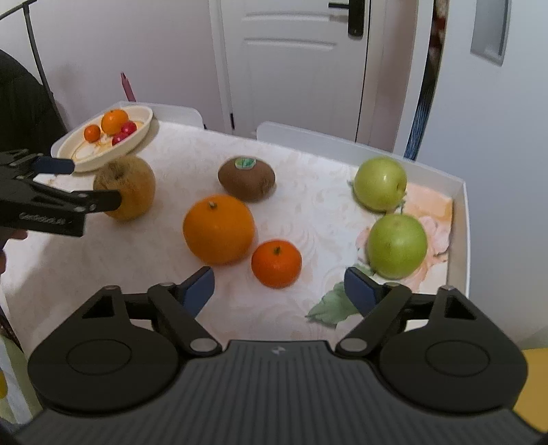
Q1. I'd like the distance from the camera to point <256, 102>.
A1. approximately 1326 millimeters

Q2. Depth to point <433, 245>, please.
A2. approximately 216 millimeters

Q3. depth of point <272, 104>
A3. approximately 1285 millimeters

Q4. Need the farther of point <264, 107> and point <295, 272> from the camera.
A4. point <264, 107>

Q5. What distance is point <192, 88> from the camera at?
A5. approximately 1184 millimeters

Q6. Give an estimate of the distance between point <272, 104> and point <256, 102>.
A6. approximately 106 millimeters

